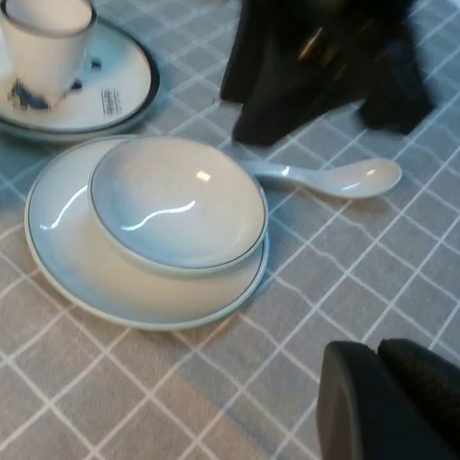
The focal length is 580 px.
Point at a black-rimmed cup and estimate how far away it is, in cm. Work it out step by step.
Pixel: (48, 26)
Endpoints: (9, 54), (86, 54)
Size in pixels = 86 − 9 = 77 px
True size ≈ 6.1 cm
Depth = focal length × true size / size in pixels = 580 × 6.1 / 77 = 45.9 cm
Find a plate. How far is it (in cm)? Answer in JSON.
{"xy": [102, 107], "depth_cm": 52.1}
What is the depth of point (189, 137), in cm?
52.9
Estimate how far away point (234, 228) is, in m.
0.445
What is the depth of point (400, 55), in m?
0.203
